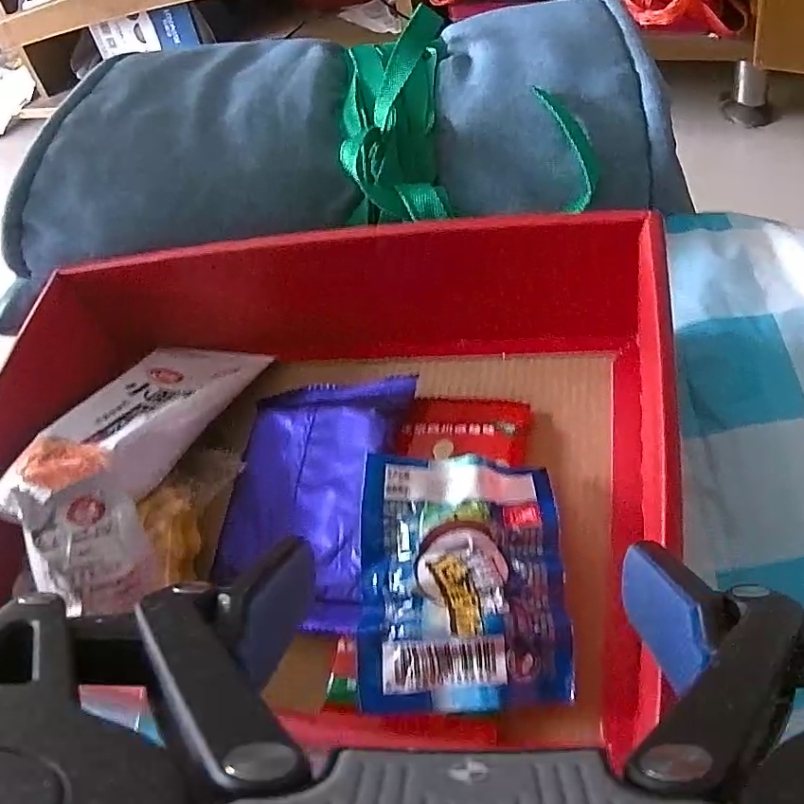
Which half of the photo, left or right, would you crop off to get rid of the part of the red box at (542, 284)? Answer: right
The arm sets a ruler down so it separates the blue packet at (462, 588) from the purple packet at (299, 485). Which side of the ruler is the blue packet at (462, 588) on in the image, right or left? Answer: right
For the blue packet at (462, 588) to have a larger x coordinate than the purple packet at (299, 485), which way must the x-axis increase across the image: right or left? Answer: right
